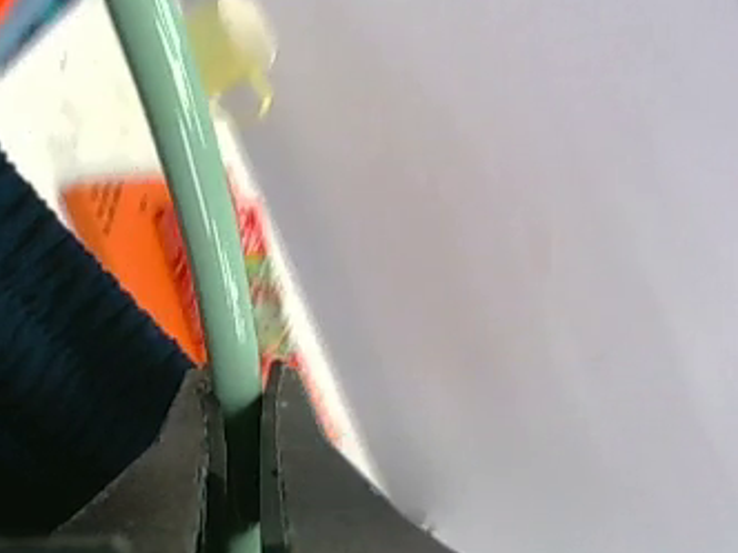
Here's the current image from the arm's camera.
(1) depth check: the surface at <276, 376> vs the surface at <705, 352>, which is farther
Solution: surface at <705, 352>
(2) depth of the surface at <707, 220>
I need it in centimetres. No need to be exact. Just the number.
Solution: 82
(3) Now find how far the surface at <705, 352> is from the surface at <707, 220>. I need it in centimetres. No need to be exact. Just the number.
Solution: 12
